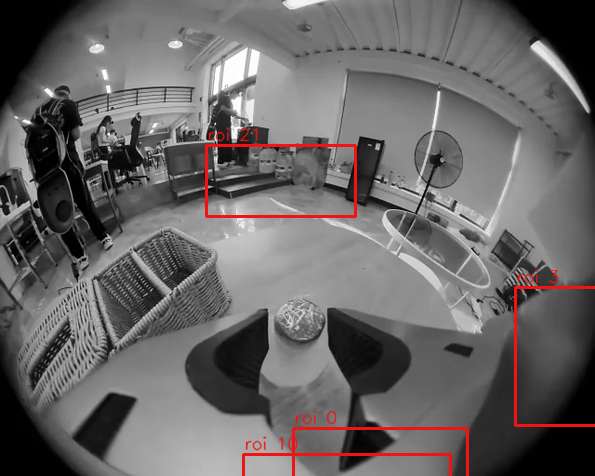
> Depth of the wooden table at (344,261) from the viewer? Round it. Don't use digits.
thirty-one centimetres
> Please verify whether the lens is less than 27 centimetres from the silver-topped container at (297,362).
yes
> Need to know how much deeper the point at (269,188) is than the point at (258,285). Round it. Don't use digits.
two hundred nineteen centimetres
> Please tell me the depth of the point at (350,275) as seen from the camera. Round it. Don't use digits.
twenty-seven centimetres
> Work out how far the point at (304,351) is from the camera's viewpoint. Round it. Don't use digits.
fifteen centimetres
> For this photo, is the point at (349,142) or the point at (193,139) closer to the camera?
the point at (349,142)
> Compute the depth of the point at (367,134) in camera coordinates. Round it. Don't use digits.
two hundred twenty-five centimetres
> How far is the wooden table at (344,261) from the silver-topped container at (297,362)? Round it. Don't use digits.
twenty-two centimetres
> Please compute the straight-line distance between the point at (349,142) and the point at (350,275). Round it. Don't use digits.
three hundred twenty centimetres
